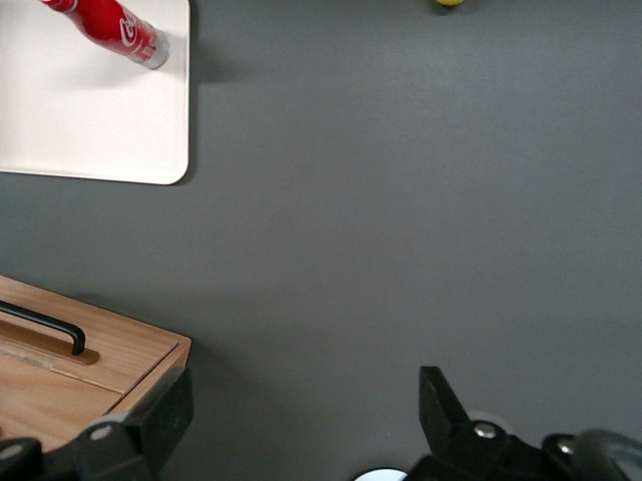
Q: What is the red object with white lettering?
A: It is a Coca-Cola bottle.
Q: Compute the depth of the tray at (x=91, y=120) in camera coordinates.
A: about 21.2in
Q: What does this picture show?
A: A grey surface is seen past black gripper jaws, with a red bottle on a pale tray at the upper left, a wooden box with a black handle at the lower left, and bits of a yellow object and a white object at the edges.
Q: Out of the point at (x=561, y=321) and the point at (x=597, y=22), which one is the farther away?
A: the point at (x=561, y=321)
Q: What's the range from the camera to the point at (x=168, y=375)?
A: about 5.1in
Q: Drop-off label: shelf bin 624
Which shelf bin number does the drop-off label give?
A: The label gives shelf bin 624.
